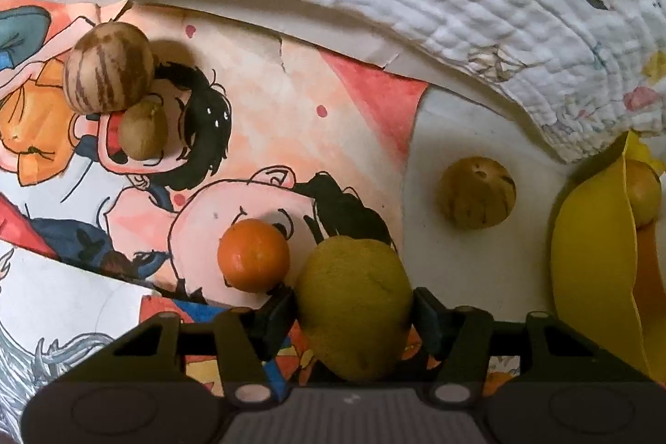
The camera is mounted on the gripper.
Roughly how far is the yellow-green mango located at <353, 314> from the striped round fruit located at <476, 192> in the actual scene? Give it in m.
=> 0.114 meters
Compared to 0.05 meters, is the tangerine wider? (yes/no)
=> No
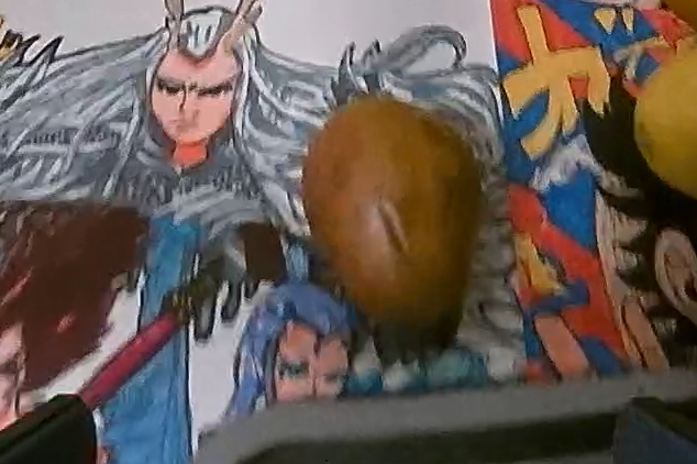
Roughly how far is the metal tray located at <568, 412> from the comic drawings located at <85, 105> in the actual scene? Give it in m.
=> 0.192 meters
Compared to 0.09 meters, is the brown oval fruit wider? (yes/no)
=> No
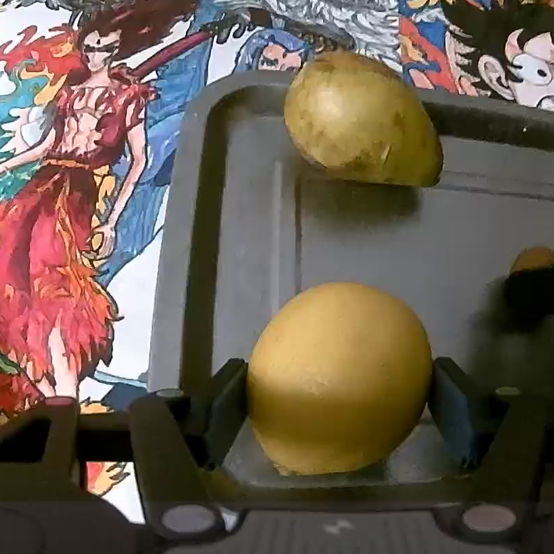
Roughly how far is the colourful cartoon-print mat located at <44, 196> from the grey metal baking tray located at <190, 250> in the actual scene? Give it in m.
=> 0.081 meters
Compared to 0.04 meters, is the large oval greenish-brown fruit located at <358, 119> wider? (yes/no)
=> Yes
